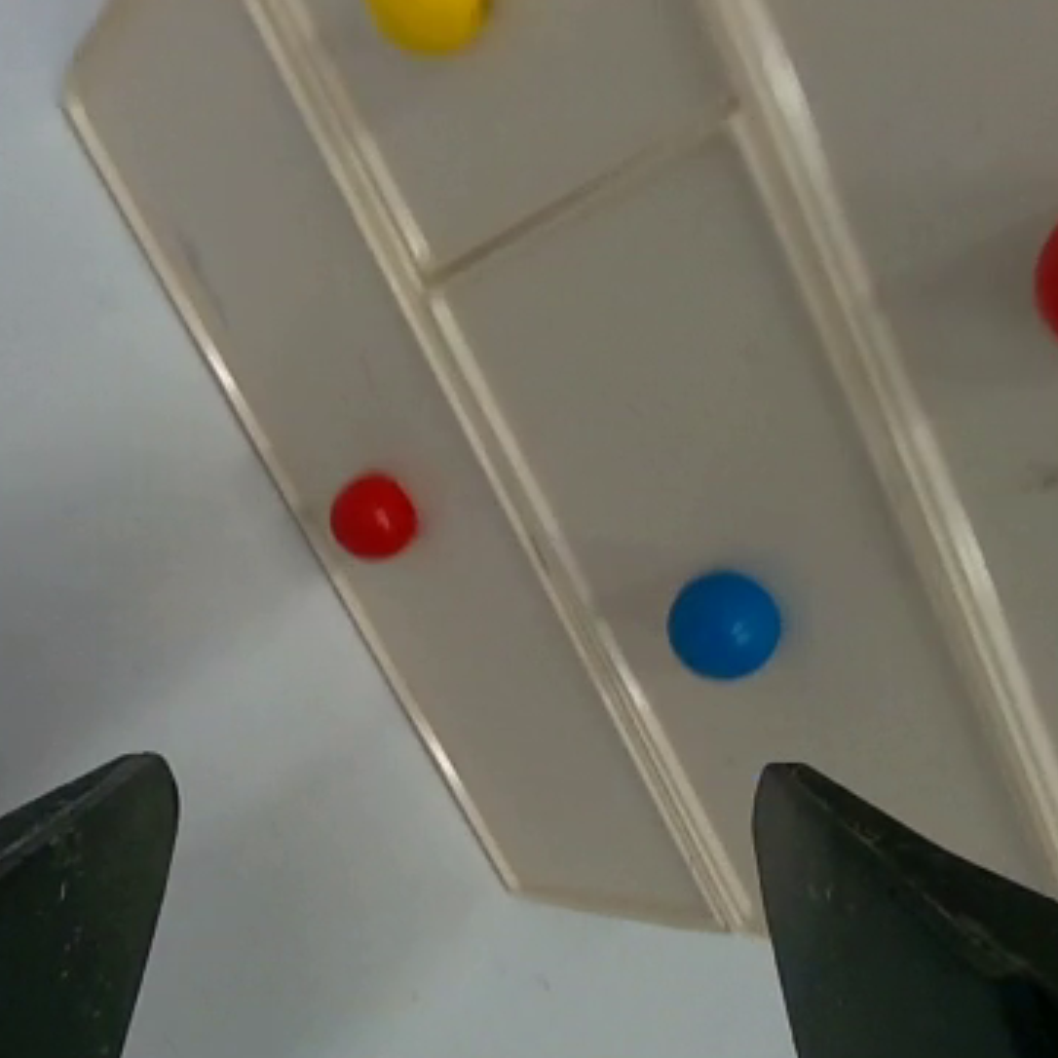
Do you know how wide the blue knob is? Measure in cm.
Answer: 1.9cm
